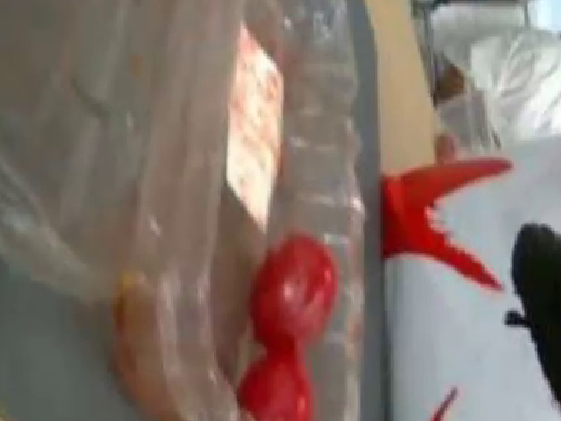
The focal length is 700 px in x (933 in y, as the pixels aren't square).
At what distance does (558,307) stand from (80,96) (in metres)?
0.105

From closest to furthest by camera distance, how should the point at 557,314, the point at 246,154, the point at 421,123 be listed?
the point at 557,314, the point at 246,154, the point at 421,123

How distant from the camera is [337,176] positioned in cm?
24.4

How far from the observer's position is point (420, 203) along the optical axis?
1.496ft

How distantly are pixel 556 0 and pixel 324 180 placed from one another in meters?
3.373

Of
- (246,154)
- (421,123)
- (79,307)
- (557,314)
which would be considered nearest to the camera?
(557,314)

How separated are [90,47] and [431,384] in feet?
0.854

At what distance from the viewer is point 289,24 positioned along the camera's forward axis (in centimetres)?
27.6

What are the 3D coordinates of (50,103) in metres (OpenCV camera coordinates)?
(-0.050, -0.018, 0.148)

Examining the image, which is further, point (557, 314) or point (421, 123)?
point (421, 123)

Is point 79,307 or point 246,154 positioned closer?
point 79,307

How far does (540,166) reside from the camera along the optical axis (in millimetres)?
407

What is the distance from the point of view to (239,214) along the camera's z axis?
207 mm

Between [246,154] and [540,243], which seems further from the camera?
[246,154]

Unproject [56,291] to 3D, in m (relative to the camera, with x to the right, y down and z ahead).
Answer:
(-0.047, 0.013, 0.140)

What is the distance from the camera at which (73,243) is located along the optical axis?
0.147 meters

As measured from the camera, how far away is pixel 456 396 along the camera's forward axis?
0.359 m

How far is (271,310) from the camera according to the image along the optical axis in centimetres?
19.8

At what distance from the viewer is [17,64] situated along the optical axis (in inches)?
5.47

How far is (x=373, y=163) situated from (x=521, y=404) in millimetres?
176

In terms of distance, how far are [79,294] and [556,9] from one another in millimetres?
3499

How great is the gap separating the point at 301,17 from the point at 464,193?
0.620 ft

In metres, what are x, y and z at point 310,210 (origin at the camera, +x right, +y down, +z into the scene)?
(0.009, 0.000, 0.235)
